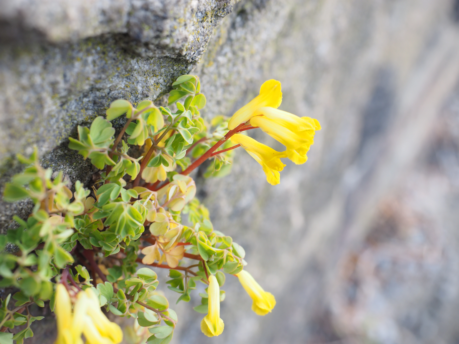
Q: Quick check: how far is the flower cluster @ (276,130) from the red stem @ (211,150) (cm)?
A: 2.0 centimeters
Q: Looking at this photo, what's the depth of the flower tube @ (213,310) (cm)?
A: 10.5 centimeters
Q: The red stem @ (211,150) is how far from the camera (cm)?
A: 10.8 centimeters
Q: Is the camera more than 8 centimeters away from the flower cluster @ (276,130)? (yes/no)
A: yes
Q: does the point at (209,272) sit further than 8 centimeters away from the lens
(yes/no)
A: yes
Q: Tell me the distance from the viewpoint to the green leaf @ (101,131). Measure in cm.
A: 9.5 centimeters
